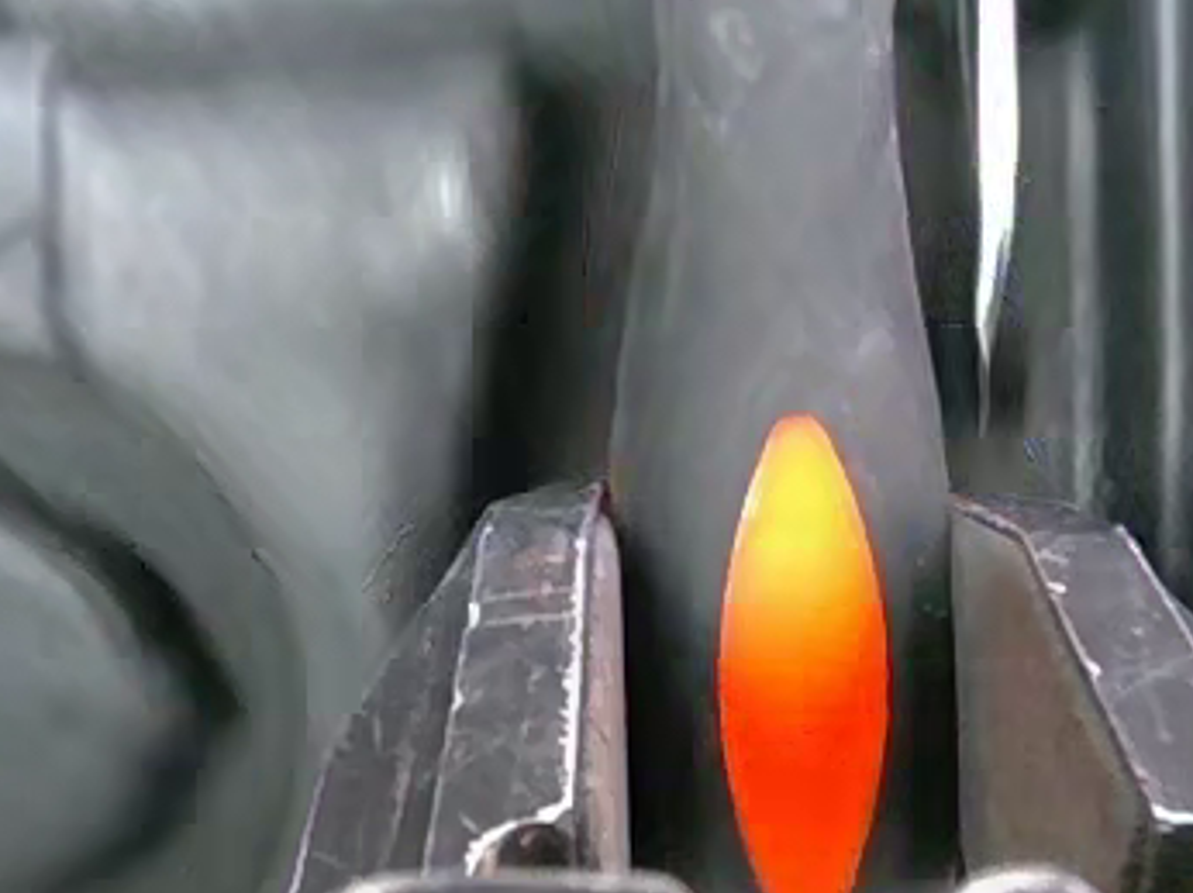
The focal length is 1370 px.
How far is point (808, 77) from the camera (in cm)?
9.0
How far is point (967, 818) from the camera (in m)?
0.09
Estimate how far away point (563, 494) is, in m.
0.09
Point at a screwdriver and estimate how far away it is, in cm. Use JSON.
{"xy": [774, 443], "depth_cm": 8.6}
